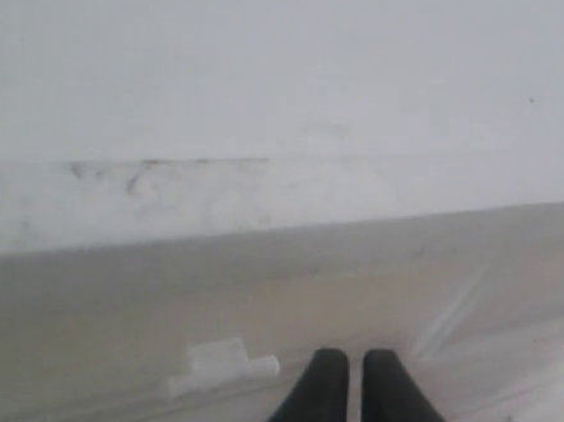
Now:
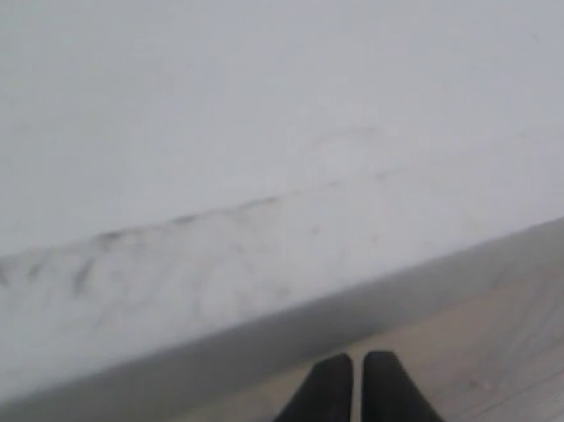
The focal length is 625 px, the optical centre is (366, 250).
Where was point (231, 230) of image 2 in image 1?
[234, 173]
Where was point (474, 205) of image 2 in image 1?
[411, 189]
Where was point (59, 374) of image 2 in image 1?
[113, 240]
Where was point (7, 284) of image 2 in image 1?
[81, 178]
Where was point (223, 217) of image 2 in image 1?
[230, 164]
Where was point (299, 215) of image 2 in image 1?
[283, 172]
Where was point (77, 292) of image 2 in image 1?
[127, 193]
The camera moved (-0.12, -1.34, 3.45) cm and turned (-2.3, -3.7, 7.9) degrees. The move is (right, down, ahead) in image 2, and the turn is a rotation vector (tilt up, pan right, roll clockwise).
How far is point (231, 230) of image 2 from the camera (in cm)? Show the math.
In image 1: (234, 173)
Lens distortion: small
With the camera's turn undone = (234, 173) rotated by (2.3, 3.7, -7.9) degrees = (264, 165)
Disparity in y = 165 − 230 = -65 px
Pixels from centre = 165 − 250 = -85 px
Depth = (focal length × move down − pixels from centre × move ahead) / disparity = (625 × (-1.34) − (-85) × 3.45) / (-65) = (-837.5 − (-293.25)) / (-65) = -544.25 / (-65) = 8.4 cm
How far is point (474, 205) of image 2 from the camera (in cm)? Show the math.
In image 1: (411, 189)
Lens distortion: small
With the camera's turn undone = (411, 189) rotated by (2.3, 3.7, -7.9) degrees = (441, 155)
Disparity in y = 155 − 205 = -50 px
Pixels from centre = 155 − 250 = -95 px
Depth = (focal length × move down − pixels from centre × move ahead) / disparity = (625 × (-1.34) − (-95) × 3.45) / (-50) = (-837.5 − (-327.75)) / (-50) = -509.75 / (-50) = 10.2 cm
